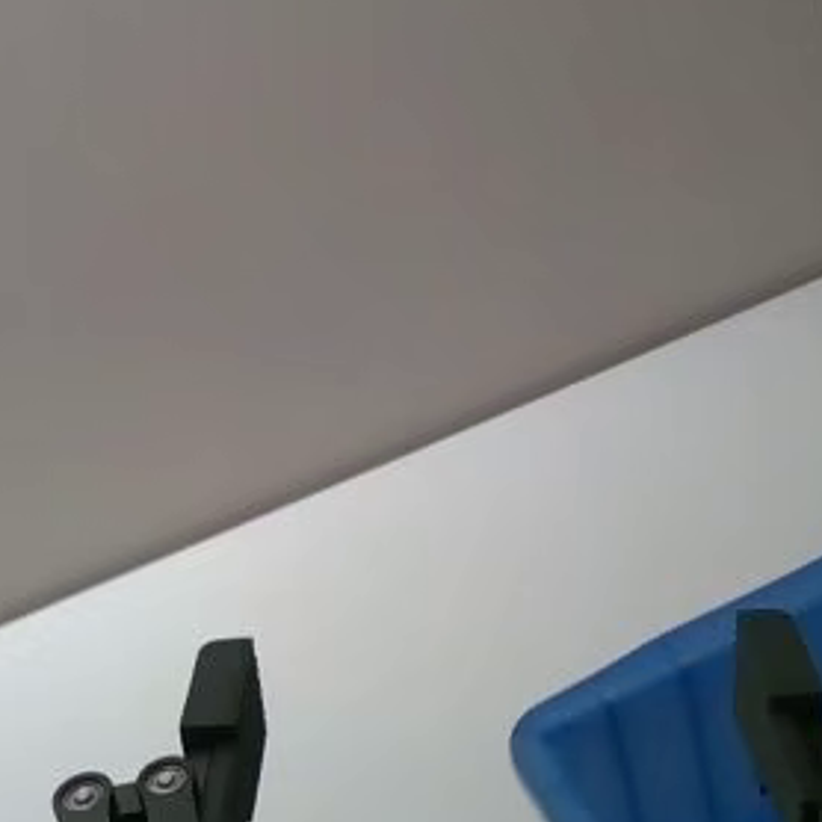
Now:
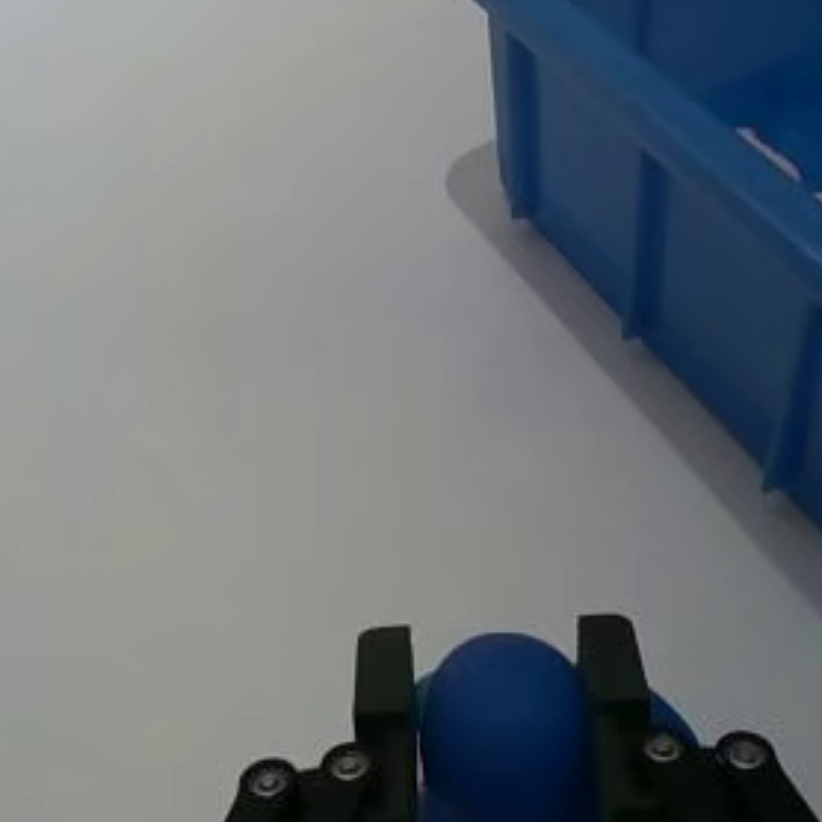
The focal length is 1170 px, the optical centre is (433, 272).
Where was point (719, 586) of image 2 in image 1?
out of view
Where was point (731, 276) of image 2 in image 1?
out of view
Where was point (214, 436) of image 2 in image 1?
out of view
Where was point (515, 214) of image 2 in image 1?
out of view
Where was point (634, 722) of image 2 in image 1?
out of view
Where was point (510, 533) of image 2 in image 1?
out of view
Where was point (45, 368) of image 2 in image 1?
out of view
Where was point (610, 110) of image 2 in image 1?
out of view
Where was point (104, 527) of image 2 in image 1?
out of view
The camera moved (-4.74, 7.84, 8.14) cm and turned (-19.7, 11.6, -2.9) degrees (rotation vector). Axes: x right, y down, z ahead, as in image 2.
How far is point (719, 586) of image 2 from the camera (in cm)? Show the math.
Same point in image 1: out of view, so can't triangulate
Depth by eye ≈ 20.5 cm
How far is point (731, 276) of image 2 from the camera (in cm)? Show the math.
Same point in image 1: out of view, so can't triangulate
Depth by eye ≈ 19.9 cm
